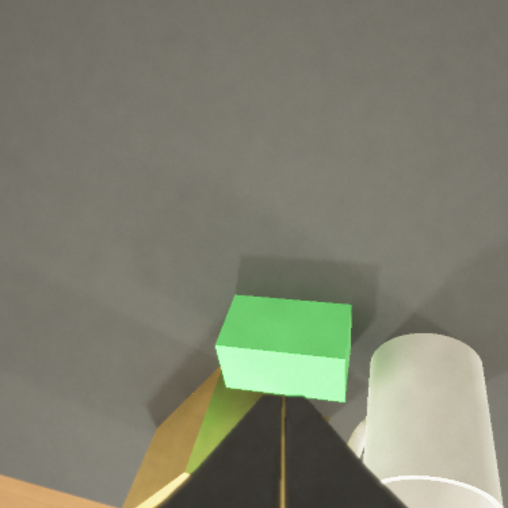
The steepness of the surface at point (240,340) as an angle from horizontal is 89 deg.
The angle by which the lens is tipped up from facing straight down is 43 deg.
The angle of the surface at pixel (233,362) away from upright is 90 deg.
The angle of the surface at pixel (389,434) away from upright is 0 deg.
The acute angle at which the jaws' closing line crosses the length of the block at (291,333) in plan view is 5 deg.
